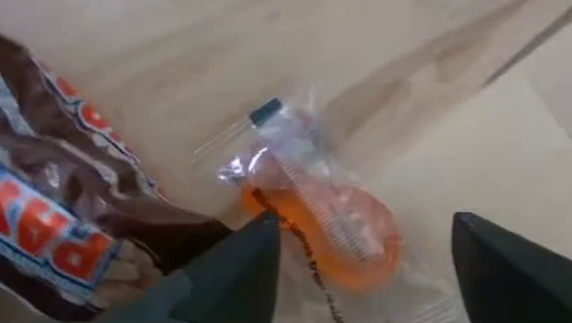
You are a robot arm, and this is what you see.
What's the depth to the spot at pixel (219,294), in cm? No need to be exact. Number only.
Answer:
7
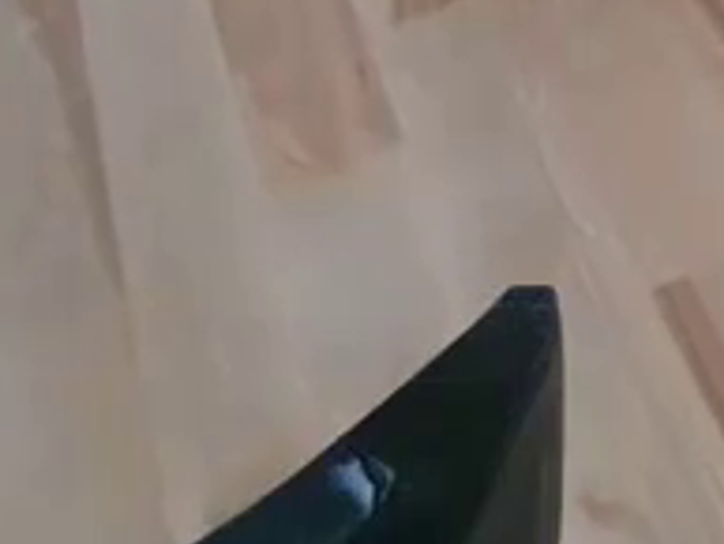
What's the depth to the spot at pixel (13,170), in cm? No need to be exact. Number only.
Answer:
40
